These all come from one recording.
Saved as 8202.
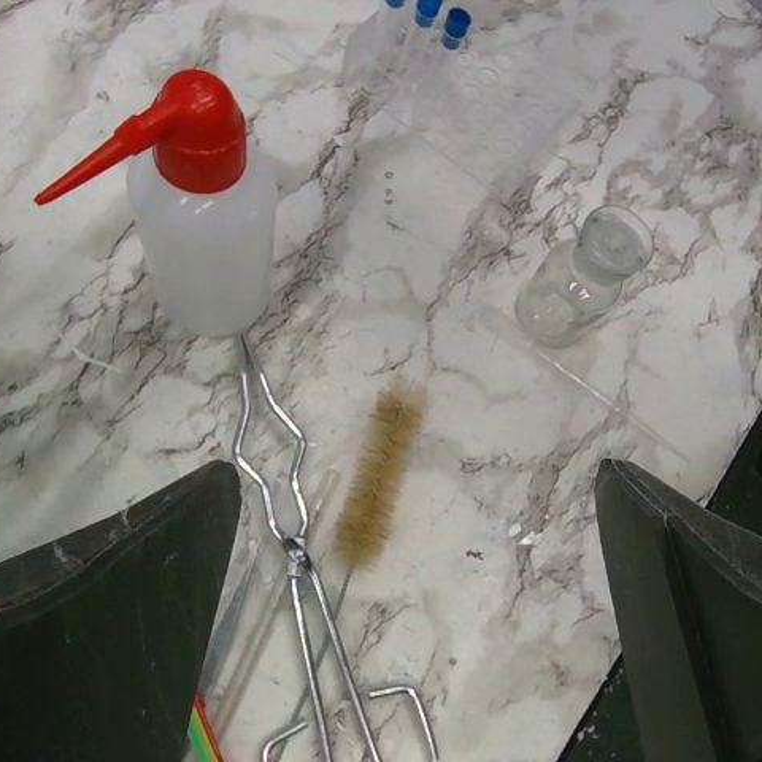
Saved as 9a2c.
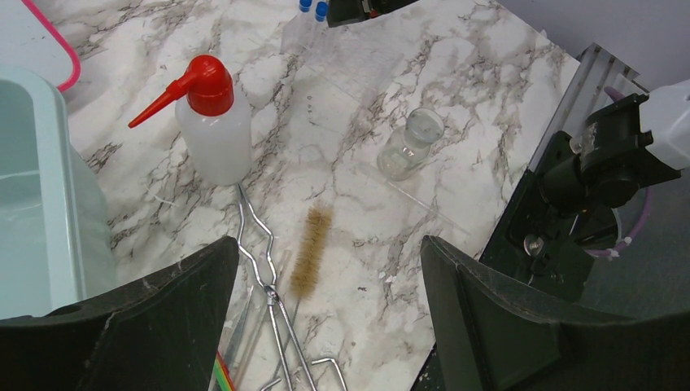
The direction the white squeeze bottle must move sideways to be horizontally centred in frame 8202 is right.
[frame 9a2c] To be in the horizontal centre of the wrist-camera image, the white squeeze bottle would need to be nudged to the right.
